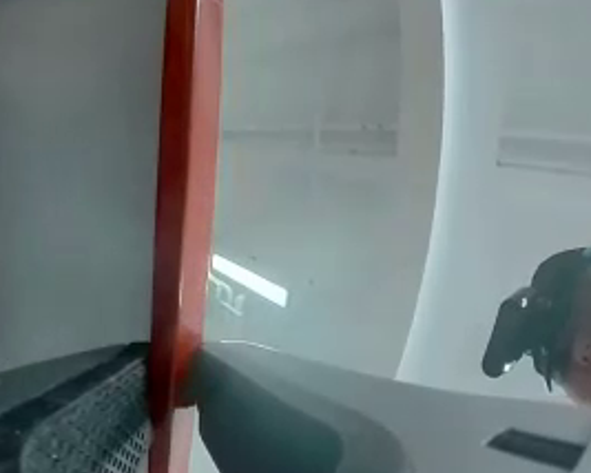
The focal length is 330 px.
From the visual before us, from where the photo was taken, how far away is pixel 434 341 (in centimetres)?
239.0

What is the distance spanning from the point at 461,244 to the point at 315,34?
2291 millimetres

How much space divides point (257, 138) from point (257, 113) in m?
0.29

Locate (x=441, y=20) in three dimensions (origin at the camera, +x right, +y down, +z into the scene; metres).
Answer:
(0.710, -0.898, 1.353)

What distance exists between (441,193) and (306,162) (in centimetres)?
185.1

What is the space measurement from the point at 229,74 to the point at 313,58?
1350 millimetres

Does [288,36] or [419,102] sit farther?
[288,36]

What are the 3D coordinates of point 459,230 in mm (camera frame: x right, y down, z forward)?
(983, -13, 2093)

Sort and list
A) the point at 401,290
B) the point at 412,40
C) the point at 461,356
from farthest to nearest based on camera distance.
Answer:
the point at 461,356 → the point at 401,290 → the point at 412,40

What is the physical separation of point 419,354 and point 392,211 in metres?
1.06

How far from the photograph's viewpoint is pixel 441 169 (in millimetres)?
1606

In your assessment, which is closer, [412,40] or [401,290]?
[412,40]

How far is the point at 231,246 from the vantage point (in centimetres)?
426.7

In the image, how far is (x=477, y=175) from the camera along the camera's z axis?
2.08 metres

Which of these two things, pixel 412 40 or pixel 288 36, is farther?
pixel 288 36

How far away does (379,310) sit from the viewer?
179.2cm

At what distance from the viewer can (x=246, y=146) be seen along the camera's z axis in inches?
153.86

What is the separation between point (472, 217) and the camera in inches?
86.00

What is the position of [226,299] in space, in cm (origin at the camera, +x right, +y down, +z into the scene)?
(-70.9, 69.3, 362.1)

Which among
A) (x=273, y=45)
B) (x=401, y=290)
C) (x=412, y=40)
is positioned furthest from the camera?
(x=273, y=45)

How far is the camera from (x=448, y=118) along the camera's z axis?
5.183ft

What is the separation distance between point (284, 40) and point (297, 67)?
1.238ft

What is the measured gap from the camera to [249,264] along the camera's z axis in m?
4.08
